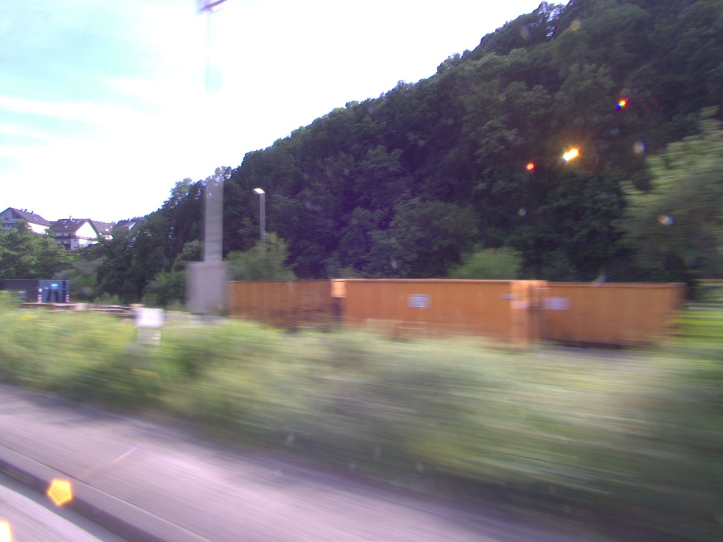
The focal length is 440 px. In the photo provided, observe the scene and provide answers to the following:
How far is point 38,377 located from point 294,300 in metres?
13.1

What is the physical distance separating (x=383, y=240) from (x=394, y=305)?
57.6 m

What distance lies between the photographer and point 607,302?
1460cm

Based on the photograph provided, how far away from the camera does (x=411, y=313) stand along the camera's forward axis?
1552cm

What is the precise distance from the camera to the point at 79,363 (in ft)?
18.3

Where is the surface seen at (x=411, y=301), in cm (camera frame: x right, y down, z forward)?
(175, 101, 1558)

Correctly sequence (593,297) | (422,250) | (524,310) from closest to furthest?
(524,310) < (593,297) < (422,250)

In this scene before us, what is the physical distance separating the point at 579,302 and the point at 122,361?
14.2m

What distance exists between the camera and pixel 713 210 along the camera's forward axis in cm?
1702

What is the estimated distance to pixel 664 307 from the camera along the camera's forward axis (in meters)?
13.7

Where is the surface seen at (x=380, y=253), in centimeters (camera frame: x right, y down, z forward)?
(317, -277, 7464)

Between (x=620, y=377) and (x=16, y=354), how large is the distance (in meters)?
12.5

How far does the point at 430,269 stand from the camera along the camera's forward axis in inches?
2850

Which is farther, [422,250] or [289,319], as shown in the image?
[422,250]

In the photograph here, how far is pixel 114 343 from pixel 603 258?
7915cm

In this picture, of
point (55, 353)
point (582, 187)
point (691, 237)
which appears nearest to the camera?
point (55, 353)

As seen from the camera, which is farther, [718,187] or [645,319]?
[718,187]

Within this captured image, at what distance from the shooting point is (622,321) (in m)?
14.3

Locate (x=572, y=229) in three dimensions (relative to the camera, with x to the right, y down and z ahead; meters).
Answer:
(36.88, -6.96, 78.17)

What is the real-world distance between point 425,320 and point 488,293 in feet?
7.85

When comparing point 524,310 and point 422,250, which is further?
point 422,250

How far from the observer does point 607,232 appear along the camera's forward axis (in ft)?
231

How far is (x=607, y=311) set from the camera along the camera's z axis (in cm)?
1459
